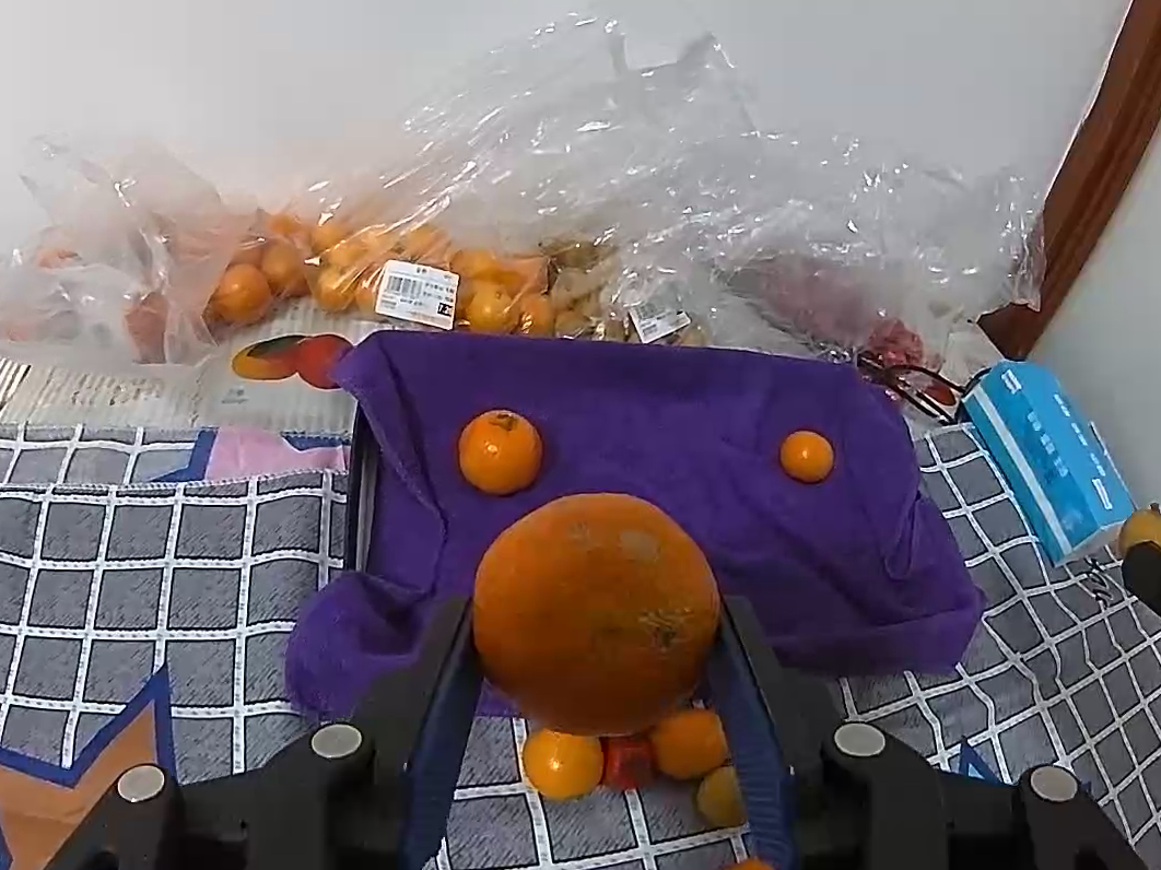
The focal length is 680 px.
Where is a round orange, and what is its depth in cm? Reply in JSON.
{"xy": [500, 449], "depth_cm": 33.2}
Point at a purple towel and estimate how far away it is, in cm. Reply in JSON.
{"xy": [853, 578], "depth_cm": 36.1}
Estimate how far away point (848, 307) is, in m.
0.439
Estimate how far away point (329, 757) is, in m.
0.068
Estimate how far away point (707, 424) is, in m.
0.421
